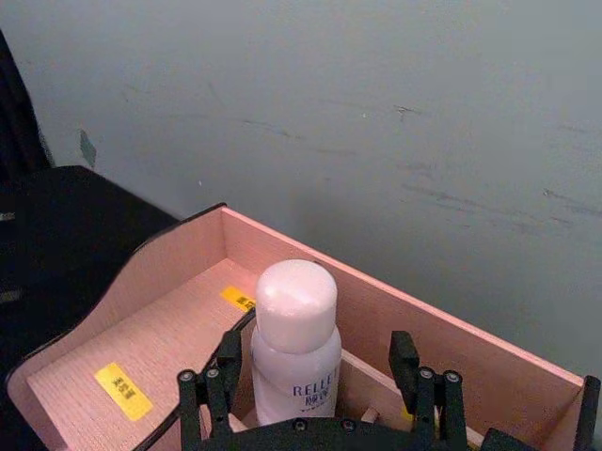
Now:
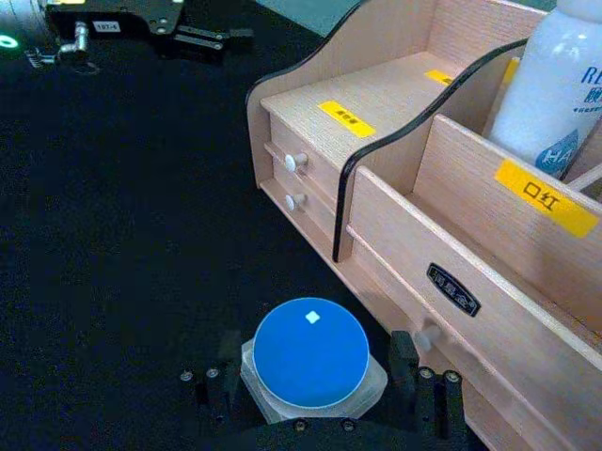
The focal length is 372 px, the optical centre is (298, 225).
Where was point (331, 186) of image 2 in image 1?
out of view
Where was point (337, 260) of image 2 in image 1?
out of view
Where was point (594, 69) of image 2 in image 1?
[298, 387]
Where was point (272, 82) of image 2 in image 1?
[38, 357]
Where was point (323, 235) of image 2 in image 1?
out of view
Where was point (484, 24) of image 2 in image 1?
[262, 246]
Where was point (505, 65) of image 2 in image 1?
hidden
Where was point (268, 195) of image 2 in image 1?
out of view
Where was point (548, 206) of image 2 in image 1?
out of view
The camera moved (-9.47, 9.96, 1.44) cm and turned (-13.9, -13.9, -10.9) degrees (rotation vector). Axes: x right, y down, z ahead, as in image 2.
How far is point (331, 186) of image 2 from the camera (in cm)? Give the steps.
Same point in image 1: out of view, so can't triangulate
Depth by eye ≈ 24.4 cm
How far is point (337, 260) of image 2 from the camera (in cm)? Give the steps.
Same point in image 1: out of view, so can't triangulate
Depth by eye ≈ 26.2 cm
